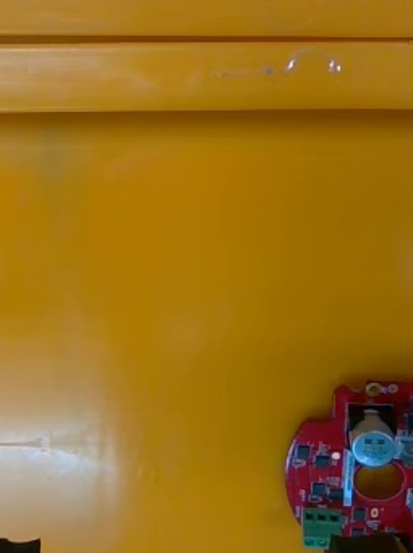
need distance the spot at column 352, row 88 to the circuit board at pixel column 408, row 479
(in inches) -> about 6.6 inches
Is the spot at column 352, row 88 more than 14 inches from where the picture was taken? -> no
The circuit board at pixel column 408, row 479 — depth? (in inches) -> about 9.8 inches
